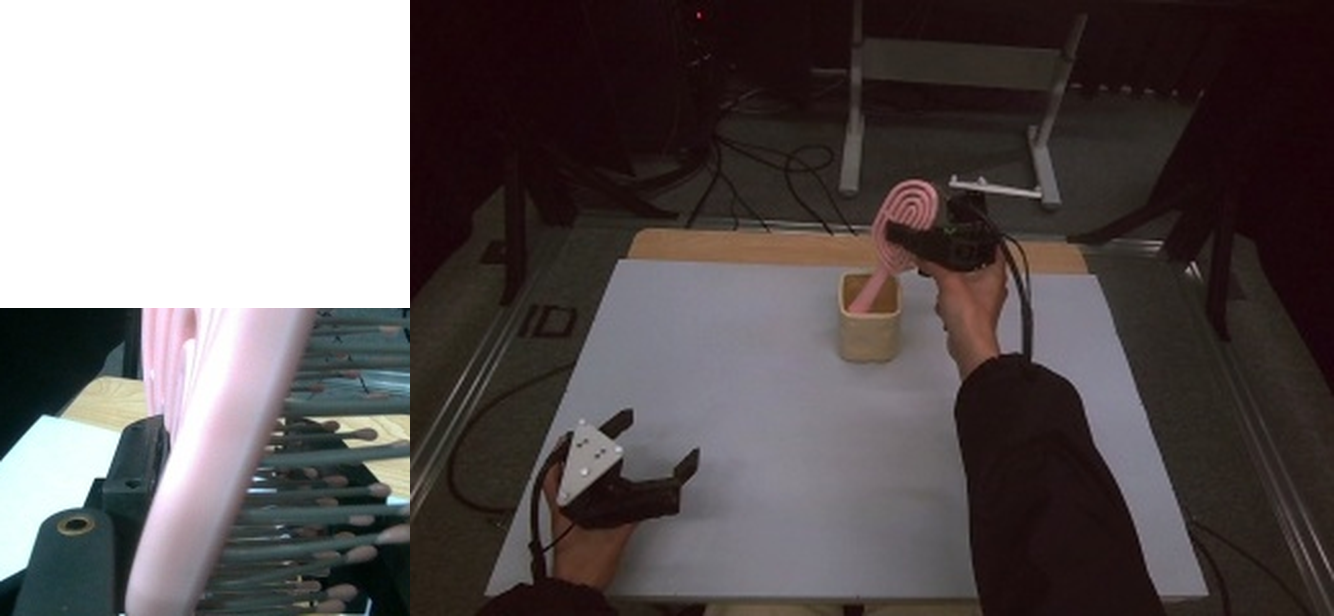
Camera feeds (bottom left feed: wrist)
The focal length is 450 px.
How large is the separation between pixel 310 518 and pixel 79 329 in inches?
44.02

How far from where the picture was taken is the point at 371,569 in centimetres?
7.4

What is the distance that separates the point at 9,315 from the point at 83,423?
590 mm

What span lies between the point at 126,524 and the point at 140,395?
1.563ft

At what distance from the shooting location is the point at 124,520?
0.079 m

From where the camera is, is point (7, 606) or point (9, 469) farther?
point (9, 469)

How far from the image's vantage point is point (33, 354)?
101.7cm

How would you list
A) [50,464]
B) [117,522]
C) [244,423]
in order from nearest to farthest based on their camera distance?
[244,423]
[117,522]
[50,464]

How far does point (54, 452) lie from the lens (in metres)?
0.498

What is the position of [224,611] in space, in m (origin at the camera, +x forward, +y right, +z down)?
(0.079, 0.003, 0.025)

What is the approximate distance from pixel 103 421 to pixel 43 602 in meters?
0.491

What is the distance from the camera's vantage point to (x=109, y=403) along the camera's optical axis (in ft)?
1.818

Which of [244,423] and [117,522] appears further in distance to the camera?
[117,522]

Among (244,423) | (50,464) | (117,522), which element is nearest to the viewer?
(244,423)

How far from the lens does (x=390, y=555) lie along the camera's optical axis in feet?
0.230

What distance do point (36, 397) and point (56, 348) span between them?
5.13 inches

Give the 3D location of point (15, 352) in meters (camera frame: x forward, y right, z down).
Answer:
(0.983, -0.436, -0.252)

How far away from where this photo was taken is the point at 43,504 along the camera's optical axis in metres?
0.448

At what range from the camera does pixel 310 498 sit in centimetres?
7.5

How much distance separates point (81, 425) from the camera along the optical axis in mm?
513

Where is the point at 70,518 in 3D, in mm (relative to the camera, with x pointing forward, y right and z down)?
(74, -22, 9)

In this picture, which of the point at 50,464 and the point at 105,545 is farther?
the point at 50,464

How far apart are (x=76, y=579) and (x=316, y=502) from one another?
0.130 ft
